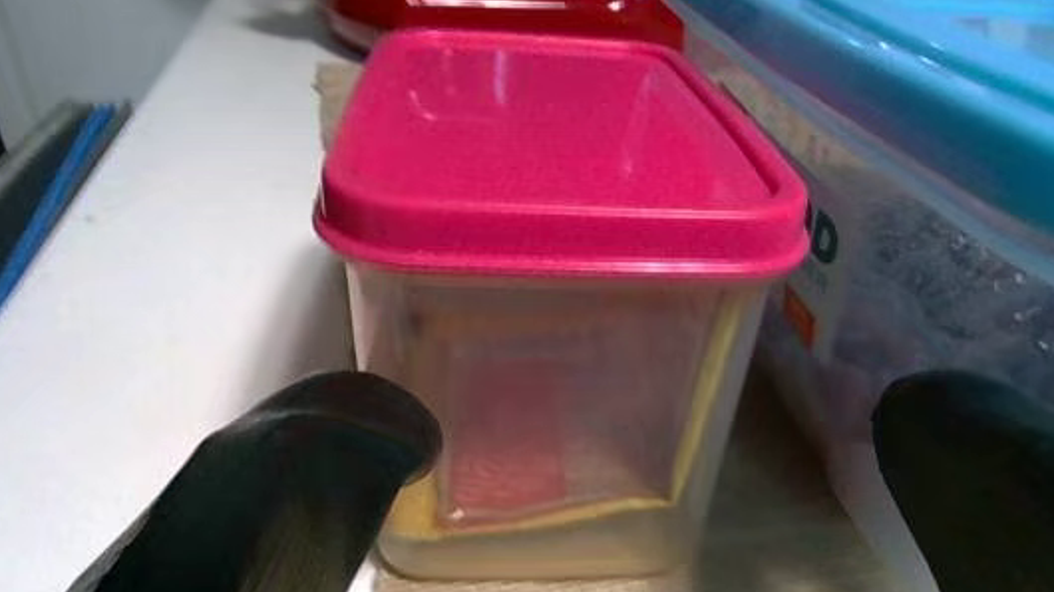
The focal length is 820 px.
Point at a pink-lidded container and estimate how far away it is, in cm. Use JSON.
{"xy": [561, 225], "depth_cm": 10.0}
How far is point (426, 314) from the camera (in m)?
0.106
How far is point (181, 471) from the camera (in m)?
0.071
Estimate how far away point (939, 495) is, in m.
0.090
